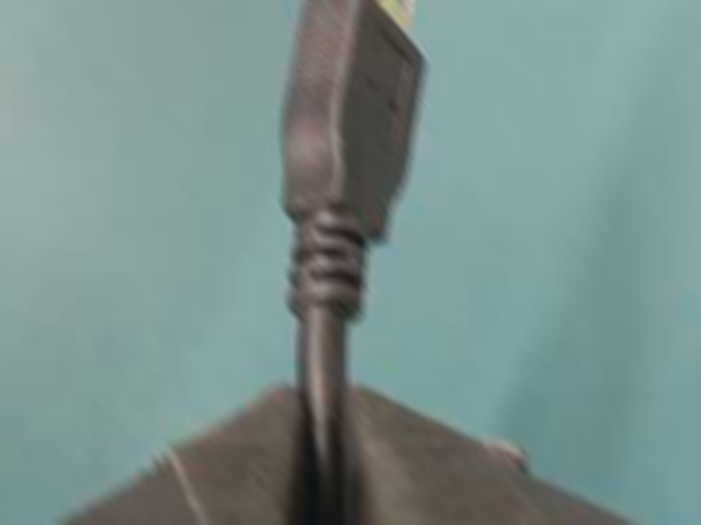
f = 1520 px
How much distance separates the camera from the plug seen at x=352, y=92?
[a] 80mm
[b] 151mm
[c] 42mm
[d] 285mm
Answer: b
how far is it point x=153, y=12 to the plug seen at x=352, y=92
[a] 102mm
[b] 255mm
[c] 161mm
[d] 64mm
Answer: a
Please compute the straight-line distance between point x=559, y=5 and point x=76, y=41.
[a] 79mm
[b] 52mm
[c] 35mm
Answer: a
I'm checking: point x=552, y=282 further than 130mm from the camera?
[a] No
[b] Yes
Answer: b
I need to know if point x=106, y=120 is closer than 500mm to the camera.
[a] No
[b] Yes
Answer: b
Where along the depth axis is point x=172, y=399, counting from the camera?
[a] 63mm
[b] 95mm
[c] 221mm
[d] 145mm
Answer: c
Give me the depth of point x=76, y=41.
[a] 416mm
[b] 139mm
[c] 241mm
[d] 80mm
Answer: c
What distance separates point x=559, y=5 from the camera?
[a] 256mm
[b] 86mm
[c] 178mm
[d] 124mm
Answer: a
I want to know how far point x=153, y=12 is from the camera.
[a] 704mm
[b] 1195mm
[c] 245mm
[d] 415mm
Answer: c
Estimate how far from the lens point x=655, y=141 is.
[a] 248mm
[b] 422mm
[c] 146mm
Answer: a
